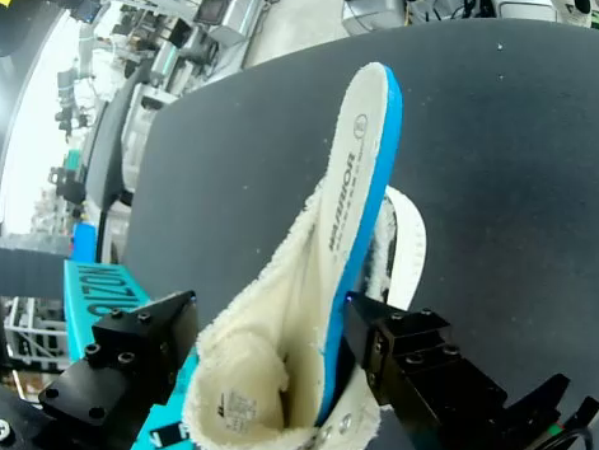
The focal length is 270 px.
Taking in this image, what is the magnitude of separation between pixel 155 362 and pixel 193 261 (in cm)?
28.7

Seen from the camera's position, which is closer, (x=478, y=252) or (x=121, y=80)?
(x=478, y=252)

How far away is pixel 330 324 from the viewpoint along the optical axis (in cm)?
11.8

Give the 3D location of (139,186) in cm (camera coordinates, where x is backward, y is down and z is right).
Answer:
(-54.0, -8.5, -37.0)

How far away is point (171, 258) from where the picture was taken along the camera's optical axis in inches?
14.98

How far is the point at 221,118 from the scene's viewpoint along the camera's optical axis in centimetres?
33.7

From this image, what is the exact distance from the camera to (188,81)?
6.814 feet

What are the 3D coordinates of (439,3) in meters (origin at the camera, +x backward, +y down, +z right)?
(-0.627, -0.778, 0.549)

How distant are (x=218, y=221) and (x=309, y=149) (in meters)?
0.145

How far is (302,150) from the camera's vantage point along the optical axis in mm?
239

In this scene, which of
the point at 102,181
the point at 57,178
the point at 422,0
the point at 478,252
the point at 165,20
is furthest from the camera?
the point at 57,178

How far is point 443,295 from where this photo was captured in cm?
15.1

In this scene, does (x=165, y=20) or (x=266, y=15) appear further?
(x=165, y=20)

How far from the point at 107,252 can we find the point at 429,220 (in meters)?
1.348

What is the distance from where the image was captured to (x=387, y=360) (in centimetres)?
7.1

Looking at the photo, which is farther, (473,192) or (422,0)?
(422,0)

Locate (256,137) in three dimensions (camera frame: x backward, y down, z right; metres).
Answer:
(-0.284, -0.096, -0.047)

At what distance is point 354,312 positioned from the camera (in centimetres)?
9.5

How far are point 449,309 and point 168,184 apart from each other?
1.437ft

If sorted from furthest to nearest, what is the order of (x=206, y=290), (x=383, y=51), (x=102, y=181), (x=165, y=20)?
1. (x=165, y=20)
2. (x=102, y=181)
3. (x=206, y=290)
4. (x=383, y=51)

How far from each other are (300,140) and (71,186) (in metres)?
4.330

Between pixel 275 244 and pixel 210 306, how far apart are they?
0.128 meters

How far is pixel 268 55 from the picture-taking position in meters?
1.462
